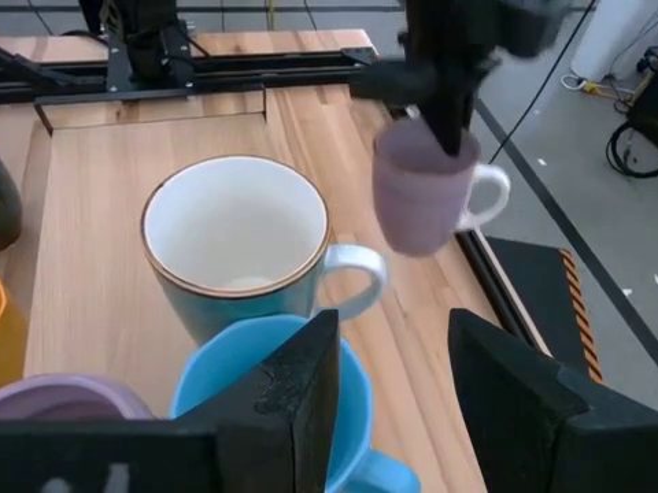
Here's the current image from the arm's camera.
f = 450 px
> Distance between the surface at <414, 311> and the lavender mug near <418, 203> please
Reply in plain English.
Straight-line distance, the surface at <414, 311> to the lavender mug near <418, 203>: 19.8 cm.
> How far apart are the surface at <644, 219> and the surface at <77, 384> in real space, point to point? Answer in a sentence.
The actual distance between the surface at <644, 219> and the surface at <77, 384> is close to 217.1 cm.
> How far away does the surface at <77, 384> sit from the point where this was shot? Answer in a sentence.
The surface at <77, 384> has a depth from the camera of 19.1 cm.
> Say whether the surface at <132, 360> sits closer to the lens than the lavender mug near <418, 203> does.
Yes
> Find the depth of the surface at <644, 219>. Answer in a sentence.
The camera depth at the surface at <644, 219> is 180.4 cm.
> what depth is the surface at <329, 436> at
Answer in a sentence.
The distance between the lens and the surface at <329, 436> is 9.0 cm.
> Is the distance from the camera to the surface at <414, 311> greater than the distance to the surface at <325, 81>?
No
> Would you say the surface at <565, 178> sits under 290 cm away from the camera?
Yes
